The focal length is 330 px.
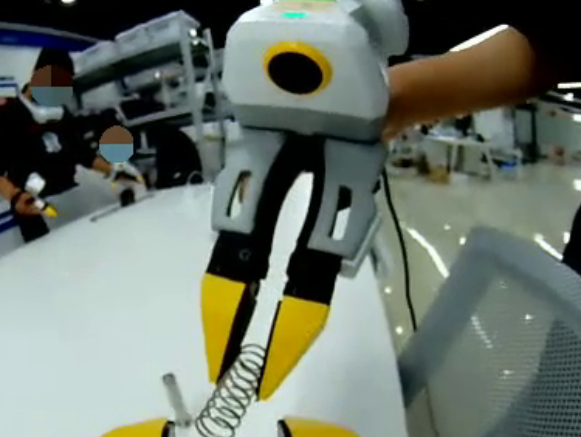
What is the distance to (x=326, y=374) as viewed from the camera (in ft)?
1.00

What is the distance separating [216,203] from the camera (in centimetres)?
15.6

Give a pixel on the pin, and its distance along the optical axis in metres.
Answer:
[175, 403], 0.231 metres

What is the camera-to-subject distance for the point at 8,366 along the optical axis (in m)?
0.29

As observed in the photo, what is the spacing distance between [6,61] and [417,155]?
5.53 meters

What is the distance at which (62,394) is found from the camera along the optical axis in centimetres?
26.1

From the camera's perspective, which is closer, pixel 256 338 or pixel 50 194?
pixel 256 338

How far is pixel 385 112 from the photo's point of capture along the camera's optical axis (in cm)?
14.4

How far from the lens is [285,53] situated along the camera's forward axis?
11.6cm

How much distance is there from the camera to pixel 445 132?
5005mm

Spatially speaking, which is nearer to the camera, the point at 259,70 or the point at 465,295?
the point at 259,70

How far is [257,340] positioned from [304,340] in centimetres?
26.4

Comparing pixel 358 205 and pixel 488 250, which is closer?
pixel 358 205

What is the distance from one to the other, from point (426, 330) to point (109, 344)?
387 mm

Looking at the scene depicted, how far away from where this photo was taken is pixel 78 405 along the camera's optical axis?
9.75 inches

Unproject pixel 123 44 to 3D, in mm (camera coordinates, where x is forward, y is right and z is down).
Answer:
(2100, -1213, -1444)

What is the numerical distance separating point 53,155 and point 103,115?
3.496 feet

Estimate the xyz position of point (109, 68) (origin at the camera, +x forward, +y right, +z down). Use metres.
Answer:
(2.197, -1.383, -1.291)
